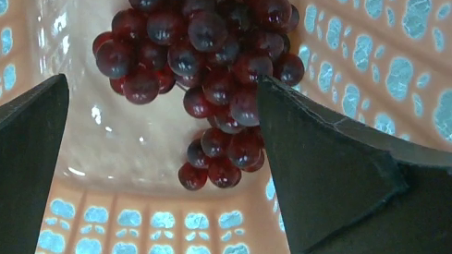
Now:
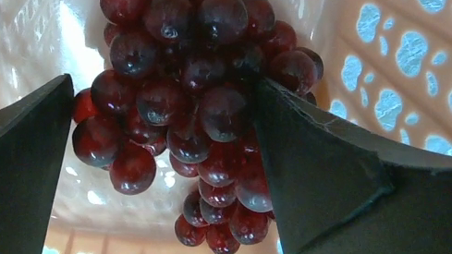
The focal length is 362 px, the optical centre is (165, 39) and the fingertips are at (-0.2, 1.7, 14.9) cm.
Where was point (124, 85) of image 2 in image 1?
[137, 18]
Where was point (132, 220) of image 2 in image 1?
[139, 178]
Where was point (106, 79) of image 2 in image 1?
[124, 15]
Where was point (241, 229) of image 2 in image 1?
[237, 152]
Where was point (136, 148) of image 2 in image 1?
[144, 69]
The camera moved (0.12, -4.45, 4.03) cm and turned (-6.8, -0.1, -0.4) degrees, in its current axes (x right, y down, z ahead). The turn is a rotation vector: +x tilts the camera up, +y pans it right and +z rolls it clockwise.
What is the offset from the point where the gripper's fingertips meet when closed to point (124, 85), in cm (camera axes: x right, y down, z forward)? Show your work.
In image 1: (137, 18)
Lens distortion: small
Corrected for the turn = (137, 18) rotated by (6.8, 0.1, 0.4) degrees = (138, -26)
Disparity in y = -26 - 85 = -111 px
Pixels from centre = -26 - 39 = -65 px
Depth = (focal length * move down - pixels from centre * move ahead) / disparity = (362 * (-4.45) - (-65) * 4.03) / (-111) = (-1610.9 - (-261.95)) / (-111) = -1348.95 / (-111) = 12.2 cm
Right of the camera = (x - centre x) * depth / focal length = (124 - 165) * 12.2 / 362 = -1.4 cm
Down from the camera = (y - centre y) * depth / focal length = (85 - 39) * 12.2 / 362 = 1.6 cm
From the fingertips = (right, down, depth) - fingertips = (-1.4, 1.6, 12.2) - (-0.2, 1.7, 14.9) = (-1.2, -0.1, -2.7) cm
If I closed now, would that point be between the fingertips? no
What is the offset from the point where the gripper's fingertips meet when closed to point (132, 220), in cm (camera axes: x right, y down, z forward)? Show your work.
In image 1: (139, 178)
Lens distortion: small
Corrected for the turn = (139, 178) rotated by (6.8, 0.1, 0.4) degrees = (140, 130)
Disparity in y = 130 - 220 = -90 px
Pixels from centre = 130 - 39 = 91 px
Depth = (focal length * move down - pixels from centre * move ahead) / disparity = (362 * (-4.45) - 91 * 4.03) / (-90) = (-1610.9 - 366.73) / (-90) = -1977.63 / (-90) = 22.0 cm
Right of the camera = (x - centre x) * depth / focal length = (132 - 165) * 22.0 / 362 = -2.0 cm
Down from the camera = (y - centre y) * depth / focal length = (220 - 39) * 22.0 / 362 = 11.0 cm
From the fingertips = (right, down, depth) - fingertips = (-2.0, 11.0, 22.0) - (-0.2, 1.7, 14.9) = (-1.8, 9.3, 7.1) cm
If I closed now, would that point be between the fingertips? no
